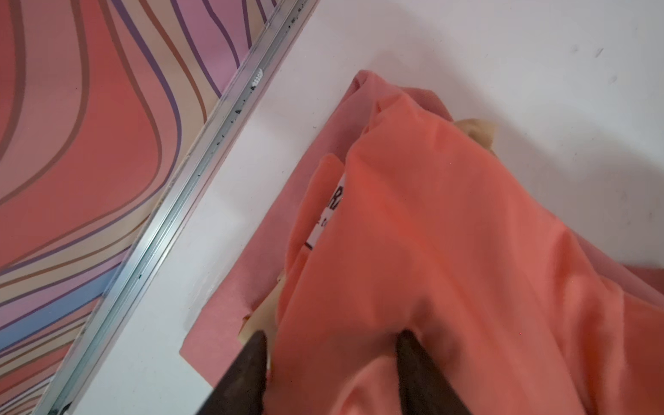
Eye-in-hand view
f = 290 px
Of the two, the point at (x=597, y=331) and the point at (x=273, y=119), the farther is the point at (x=273, y=119).
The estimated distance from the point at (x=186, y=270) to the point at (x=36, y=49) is one hundred forty millimetres.
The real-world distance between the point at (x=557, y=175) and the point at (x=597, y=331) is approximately one hundred one millimetres.
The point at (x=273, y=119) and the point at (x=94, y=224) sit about one hundred fifty-two millimetres from each other.
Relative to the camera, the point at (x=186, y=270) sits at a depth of two hundred nine millimetres.
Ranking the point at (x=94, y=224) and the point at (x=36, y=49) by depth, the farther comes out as the point at (x=94, y=224).
